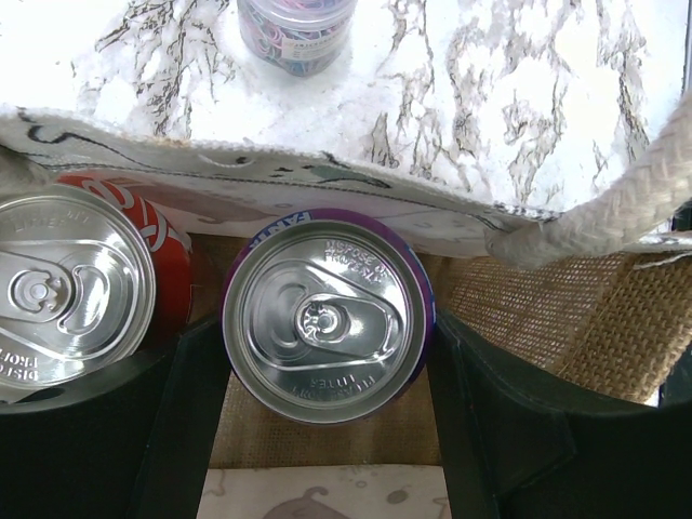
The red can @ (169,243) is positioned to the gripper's left.
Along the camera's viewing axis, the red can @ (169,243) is 0.119 m out.
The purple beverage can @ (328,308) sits 0.034 m from the gripper's fingertips.
